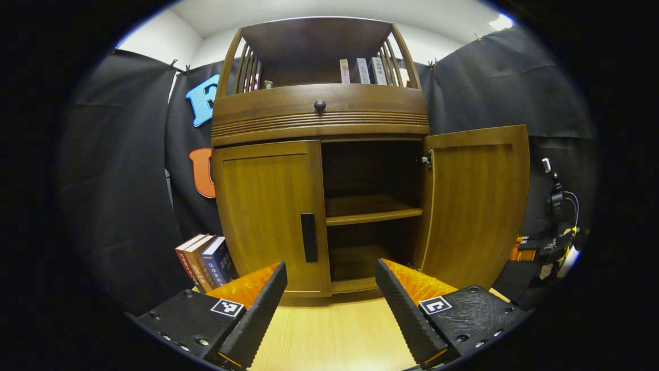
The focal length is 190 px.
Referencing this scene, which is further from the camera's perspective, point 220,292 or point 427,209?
point 427,209

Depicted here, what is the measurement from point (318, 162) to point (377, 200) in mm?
307

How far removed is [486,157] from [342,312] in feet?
2.145

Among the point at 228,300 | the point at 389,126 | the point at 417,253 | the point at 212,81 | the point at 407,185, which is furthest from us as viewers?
the point at 212,81

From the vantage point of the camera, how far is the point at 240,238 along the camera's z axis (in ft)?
1.436

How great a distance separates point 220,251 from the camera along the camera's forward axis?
0.491m

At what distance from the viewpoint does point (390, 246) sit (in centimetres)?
75.0

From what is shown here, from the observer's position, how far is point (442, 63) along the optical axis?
2.722 ft

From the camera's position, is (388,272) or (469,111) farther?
(469,111)

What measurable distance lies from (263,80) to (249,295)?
957mm

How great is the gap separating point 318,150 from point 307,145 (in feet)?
0.099

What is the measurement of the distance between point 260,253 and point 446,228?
49.3 centimetres

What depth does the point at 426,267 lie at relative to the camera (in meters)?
0.433

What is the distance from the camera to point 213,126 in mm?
376

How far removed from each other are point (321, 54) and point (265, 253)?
0.938 metres

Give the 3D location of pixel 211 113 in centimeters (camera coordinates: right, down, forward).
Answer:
(-66.3, -45.3, 78.8)

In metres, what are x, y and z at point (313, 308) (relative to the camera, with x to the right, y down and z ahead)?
(-0.059, 0.507, 0.515)

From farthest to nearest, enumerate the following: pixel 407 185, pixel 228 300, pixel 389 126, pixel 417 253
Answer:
pixel 407 185 > pixel 417 253 > pixel 389 126 > pixel 228 300

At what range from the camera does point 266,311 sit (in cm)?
8.5

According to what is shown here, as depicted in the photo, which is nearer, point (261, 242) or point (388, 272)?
point (388, 272)

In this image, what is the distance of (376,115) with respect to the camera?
40.5cm

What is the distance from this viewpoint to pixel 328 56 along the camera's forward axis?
2.159 ft

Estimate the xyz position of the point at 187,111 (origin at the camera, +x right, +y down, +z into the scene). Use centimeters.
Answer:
(-84.5, -49.8, 74.5)
